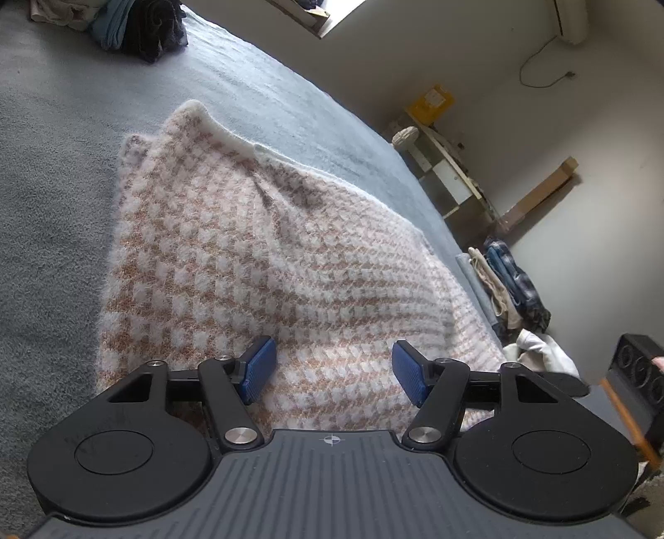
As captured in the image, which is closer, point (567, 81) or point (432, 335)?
point (432, 335)

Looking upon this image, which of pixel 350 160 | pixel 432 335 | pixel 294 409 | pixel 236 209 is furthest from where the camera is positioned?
pixel 350 160

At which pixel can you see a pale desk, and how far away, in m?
(448, 170), 1.561 m

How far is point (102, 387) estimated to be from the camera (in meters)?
0.079

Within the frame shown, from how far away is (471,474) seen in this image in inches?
1.81

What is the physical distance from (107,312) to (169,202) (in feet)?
0.236

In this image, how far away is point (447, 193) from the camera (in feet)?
5.233

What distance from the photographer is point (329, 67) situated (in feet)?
4.605

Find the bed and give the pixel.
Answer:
(50, 232)

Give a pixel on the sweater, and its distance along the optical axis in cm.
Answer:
(257,265), 16.6 cm

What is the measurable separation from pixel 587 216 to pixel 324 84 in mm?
1751

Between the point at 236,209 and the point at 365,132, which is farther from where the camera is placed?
the point at 365,132

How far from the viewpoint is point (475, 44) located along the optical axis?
56.99 inches

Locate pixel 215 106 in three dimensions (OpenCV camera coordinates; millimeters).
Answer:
(-142, -202, 318)

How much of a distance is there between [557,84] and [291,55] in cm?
187.2

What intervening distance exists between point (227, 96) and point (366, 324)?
349 mm

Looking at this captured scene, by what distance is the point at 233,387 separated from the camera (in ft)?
0.276

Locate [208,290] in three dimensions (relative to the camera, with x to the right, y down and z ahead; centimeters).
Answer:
(-5.8, 0.8, 13.9)

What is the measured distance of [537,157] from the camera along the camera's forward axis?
5.330 feet

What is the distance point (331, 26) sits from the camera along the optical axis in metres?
1.225
